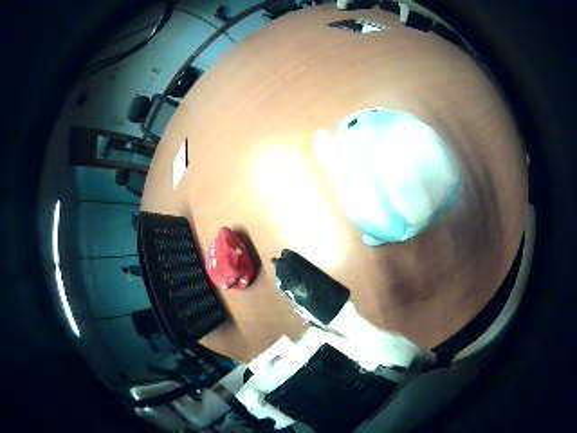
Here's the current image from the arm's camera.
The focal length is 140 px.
How far does the camera sit from the point at (x=265, y=174)? Use a full sentence.
=> The distance from the camera to the point at (x=265, y=174) is 21.7 cm.
How far does the camera sit from the point at (x=211, y=210)? Use a full sentence.
=> The distance from the camera to the point at (x=211, y=210) is 28.3 cm.
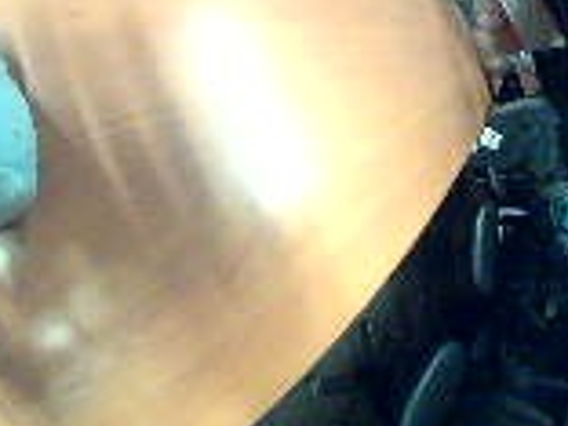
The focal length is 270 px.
How far does the camera sit from the point at (x=387, y=89)? Use a full sentence.
=> The distance from the camera to the point at (x=387, y=89) is 33.9 cm.
How far does the camera sit from the point at (x=242, y=132)? Use a full sentence.
=> The distance from the camera to the point at (x=242, y=132) is 20.6 cm.
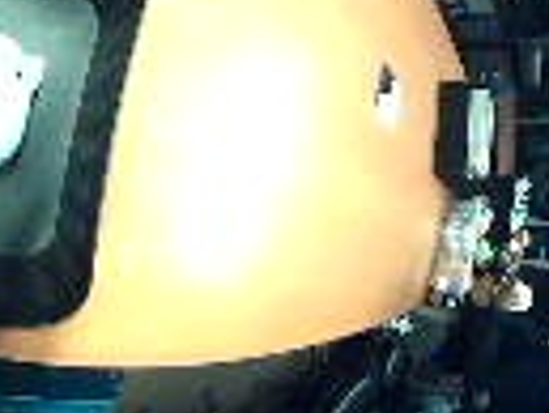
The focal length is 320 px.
How far does the camera sit from the point at (x=168, y=65)? Use a full sentence.
=> The distance from the camera to the point at (x=168, y=65) is 39.5 cm.
How far does the camera sit from the point at (x=448, y=83)? Use a full sentence.
=> The distance from the camera to the point at (x=448, y=83) is 125.4 cm.
